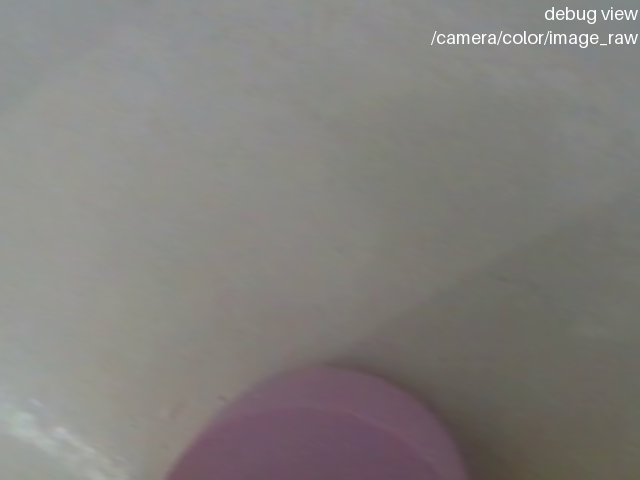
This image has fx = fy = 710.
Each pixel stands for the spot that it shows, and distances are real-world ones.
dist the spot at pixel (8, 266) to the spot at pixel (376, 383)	5.9 cm.
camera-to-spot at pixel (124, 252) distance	10.4 cm.
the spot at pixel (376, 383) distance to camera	9.4 cm.
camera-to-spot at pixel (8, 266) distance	10.7 cm.
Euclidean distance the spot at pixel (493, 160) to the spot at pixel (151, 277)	5.1 cm.
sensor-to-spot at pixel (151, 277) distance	10.4 cm.
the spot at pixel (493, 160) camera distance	9.5 cm.
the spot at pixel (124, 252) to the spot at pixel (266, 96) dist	3.1 cm.
